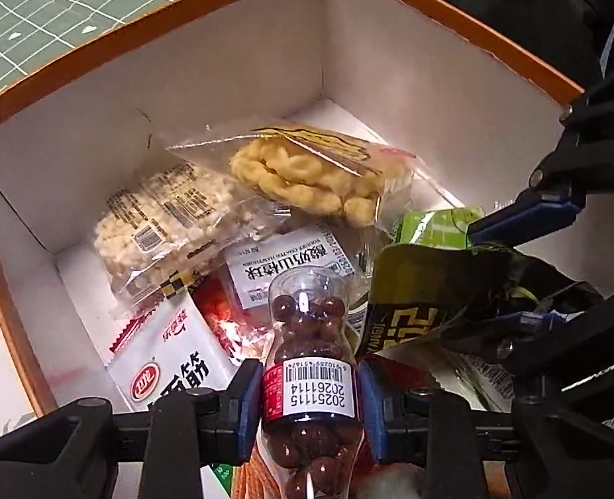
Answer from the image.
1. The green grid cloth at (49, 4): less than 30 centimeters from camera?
No
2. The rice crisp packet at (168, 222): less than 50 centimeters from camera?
Yes
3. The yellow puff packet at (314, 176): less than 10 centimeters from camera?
No
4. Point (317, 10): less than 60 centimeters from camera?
Yes
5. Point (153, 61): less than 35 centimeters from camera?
Yes
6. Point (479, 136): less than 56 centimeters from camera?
Yes
